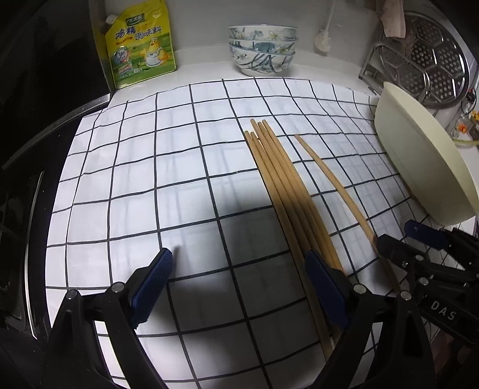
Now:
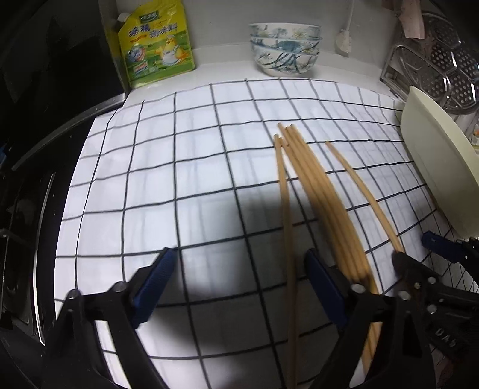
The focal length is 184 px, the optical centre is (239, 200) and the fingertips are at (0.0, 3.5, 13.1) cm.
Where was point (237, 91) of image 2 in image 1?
[214, 91]
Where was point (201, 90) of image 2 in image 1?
[180, 90]
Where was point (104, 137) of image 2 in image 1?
[91, 135]
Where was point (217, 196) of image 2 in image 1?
[193, 184]
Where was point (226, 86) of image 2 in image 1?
[204, 86]
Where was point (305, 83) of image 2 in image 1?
[279, 81]
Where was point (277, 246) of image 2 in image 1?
[246, 227]
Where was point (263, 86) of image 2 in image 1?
[239, 86]
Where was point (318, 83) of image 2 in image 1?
[293, 81]
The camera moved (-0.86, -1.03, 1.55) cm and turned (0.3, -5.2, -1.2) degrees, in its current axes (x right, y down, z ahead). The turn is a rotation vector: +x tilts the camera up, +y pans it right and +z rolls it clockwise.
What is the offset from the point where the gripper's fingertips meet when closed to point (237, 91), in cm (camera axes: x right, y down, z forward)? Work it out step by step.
Match in image 1: (214, 91)
Lens distortion: too large to triangulate
Estimated depth: about 19.9 cm
Right of the camera: about -0.2 cm
Down from the camera: about -13.5 cm
Offset = (right, down, depth) - fingertips = (-0.2, -13.5, 19.9) - (0.0, 3.5, 13.1) = (-0.2, -17.0, 6.8) cm
Between the fingers? no
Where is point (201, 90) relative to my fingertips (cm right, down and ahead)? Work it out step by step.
Match in image 1: (180, 90)
Lens distortion: too large to triangulate
Estimated depth: about 19.6 cm
Right of the camera: about -4.7 cm
Down from the camera: about -13.8 cm
Offset = (right, down, depth) - fingertips = (-4.7, -13.8, 19.6) - (0.0, 3.5, 13.1) = (-4.7, -17.3, 6.5) cm
Between the fingers? no
